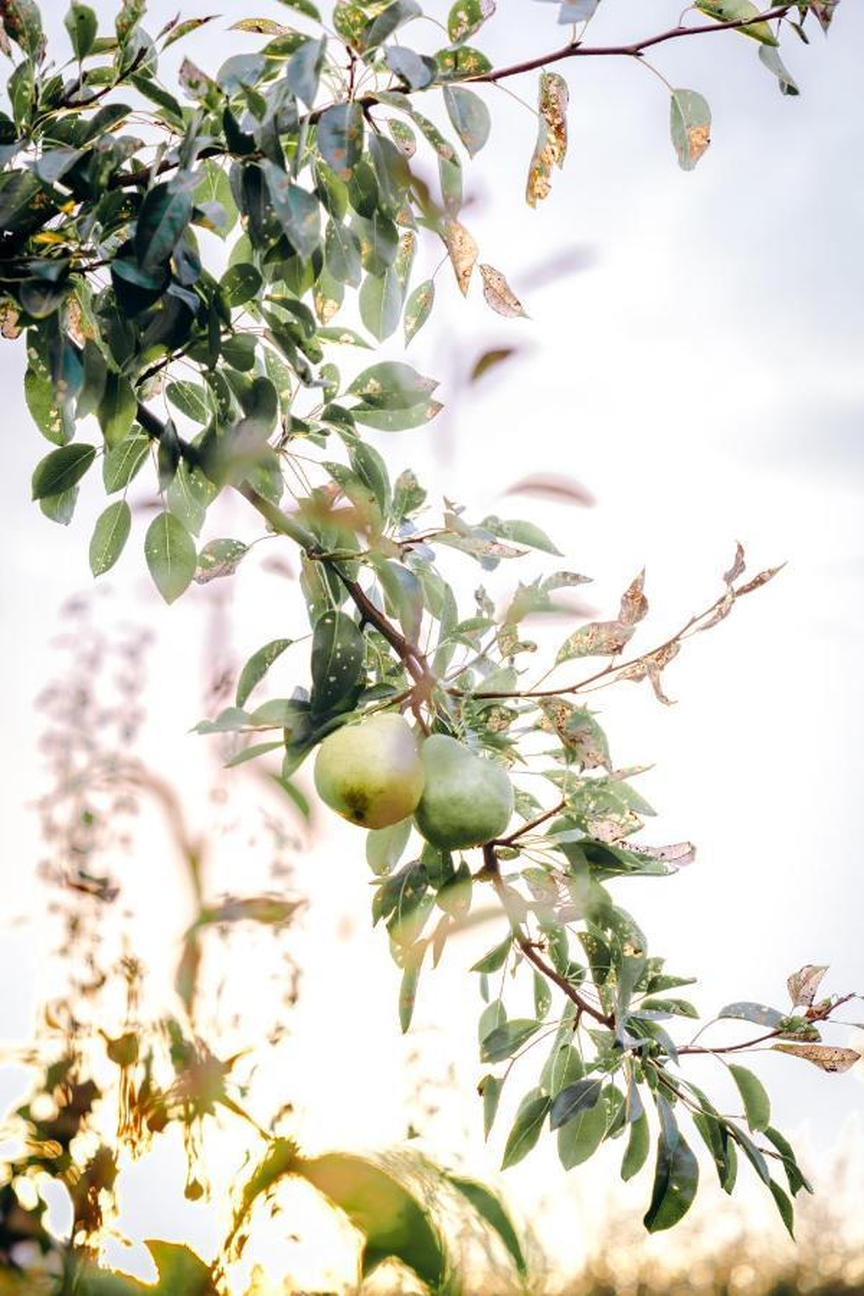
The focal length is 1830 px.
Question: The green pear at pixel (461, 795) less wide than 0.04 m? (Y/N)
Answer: N

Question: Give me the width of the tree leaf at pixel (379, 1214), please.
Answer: About 0.035 m across.

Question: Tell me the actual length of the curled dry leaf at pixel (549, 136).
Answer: It measures roughly 0.073 m.

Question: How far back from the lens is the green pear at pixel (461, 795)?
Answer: The camera is 0.952 m from the green pear at pixel (461, 795).

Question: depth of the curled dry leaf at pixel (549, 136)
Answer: Looks like 1.002 m.

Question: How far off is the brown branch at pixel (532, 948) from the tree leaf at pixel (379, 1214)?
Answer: About 0.394 m, straight-line.

